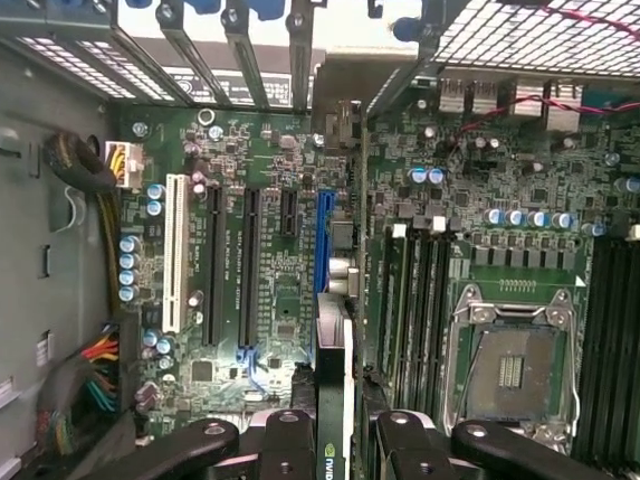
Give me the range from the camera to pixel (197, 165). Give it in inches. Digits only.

9.7

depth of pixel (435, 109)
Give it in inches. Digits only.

9.6

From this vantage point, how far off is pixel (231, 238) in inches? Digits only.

9.8

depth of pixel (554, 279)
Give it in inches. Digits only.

10.2

